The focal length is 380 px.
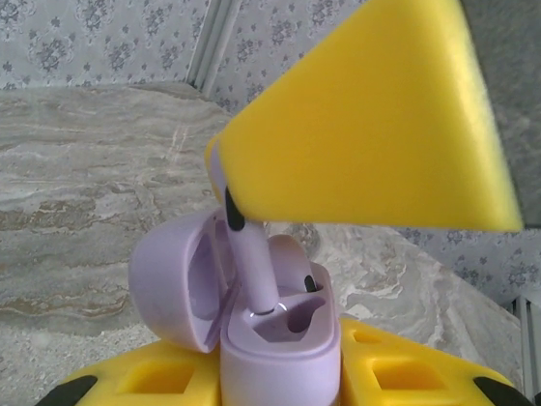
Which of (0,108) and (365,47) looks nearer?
(365,47)

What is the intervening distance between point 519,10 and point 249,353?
0.184 feet

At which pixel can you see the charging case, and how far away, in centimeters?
[278, 370], 5.5 centimeters

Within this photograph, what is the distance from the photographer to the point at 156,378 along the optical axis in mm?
67

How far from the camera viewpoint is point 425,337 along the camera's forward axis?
1.431 ft

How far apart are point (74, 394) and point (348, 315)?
0.387 m

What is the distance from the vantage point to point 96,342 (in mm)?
282

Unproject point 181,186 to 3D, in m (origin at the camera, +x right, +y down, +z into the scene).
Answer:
(-0.112, -0.021, 0.476)

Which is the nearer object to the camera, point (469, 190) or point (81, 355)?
point (469, 190)

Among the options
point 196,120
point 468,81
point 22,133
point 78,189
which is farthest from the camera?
point 196,120

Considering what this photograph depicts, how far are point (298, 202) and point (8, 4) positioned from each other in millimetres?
570

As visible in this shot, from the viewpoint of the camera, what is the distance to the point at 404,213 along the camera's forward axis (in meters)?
0.048

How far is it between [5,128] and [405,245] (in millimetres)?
558

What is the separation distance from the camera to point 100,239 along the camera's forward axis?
35.9 centimetres

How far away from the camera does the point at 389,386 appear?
0.067 meters

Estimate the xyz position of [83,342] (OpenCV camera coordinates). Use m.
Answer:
(-0.136, 0.102, 0.279)

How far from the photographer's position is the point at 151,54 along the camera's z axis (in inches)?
26.94

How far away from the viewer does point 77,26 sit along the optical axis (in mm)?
543
